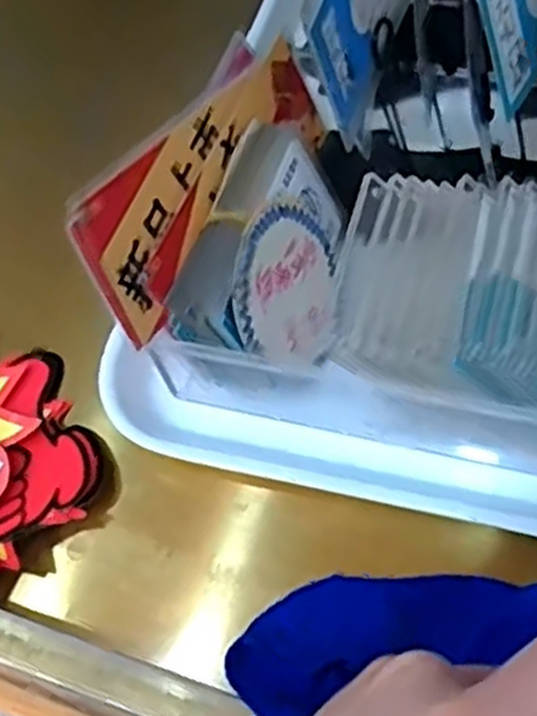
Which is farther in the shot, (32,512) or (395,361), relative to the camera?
(32,512)

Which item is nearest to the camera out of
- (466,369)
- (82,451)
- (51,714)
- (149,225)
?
(466,369)

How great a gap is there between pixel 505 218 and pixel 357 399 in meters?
0.10

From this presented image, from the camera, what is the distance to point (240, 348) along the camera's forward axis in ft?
1.15

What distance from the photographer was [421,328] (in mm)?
331

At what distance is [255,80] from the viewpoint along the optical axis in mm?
421

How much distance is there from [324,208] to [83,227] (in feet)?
0.41

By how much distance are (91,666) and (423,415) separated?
173 millimetres

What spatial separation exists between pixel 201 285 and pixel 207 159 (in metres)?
0.07

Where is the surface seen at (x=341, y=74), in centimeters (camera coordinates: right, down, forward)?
(2.9, -10.7, 34.0)

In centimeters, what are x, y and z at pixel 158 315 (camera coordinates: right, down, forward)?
(-4.4, -1.7, 36.2)

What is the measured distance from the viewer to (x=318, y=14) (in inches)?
12.61

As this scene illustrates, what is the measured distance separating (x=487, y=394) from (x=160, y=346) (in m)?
0.14

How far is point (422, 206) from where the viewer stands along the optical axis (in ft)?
1.20

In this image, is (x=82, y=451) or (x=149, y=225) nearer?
(x=149, y=225)

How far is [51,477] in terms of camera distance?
39.2 cm

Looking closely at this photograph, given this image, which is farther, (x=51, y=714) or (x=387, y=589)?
(x=51, y=714)

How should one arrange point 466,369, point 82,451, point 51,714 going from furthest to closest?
point 51,714 > point 82,451 > point 466,369

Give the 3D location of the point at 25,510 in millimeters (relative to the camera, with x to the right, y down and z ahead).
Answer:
(-105, 67, 377)

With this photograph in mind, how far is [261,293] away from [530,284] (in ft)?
0.35

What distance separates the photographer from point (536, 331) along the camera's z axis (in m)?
0.32

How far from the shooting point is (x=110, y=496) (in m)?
0.39

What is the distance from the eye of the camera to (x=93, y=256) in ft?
1.10
